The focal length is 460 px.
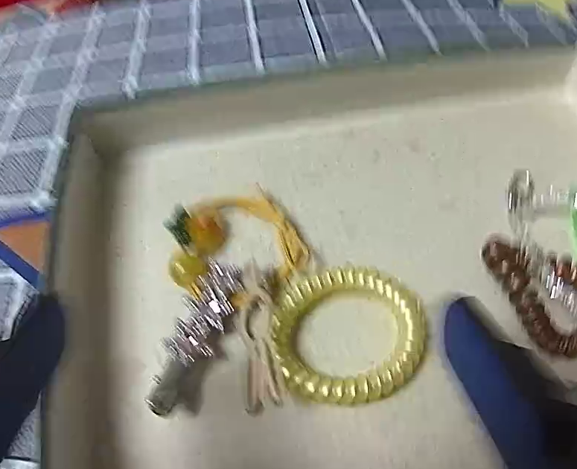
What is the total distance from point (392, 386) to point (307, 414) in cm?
3.0

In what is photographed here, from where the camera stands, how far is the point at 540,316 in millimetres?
147

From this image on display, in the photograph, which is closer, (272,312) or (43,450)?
(43,450)

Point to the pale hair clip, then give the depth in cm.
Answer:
(260, 348), 15.6 cm

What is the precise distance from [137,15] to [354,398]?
0.29 metres

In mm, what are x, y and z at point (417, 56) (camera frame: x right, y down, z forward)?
(66, -87, 212)

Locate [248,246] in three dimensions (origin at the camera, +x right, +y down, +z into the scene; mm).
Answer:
(-16, 5, 185)

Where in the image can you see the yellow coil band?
(350, 336)

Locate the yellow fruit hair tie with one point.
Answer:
(227, 228)

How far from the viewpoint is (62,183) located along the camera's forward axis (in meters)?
0.17

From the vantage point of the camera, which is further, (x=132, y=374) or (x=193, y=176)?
(x=193, y=176)

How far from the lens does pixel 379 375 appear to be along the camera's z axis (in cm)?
14.9

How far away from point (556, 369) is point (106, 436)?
0.542 ft

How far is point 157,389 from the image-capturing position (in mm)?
148

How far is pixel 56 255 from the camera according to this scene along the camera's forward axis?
15.2 cm

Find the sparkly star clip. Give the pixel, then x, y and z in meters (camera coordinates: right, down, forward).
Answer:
(201, 321), at (-0.030, 0.031, 0.157)

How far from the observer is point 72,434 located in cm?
12.9

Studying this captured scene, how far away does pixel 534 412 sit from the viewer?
0.07m

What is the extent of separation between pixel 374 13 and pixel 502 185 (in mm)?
162

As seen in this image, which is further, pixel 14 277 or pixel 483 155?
pixel 483 155

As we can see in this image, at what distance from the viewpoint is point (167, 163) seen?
0.21 meters
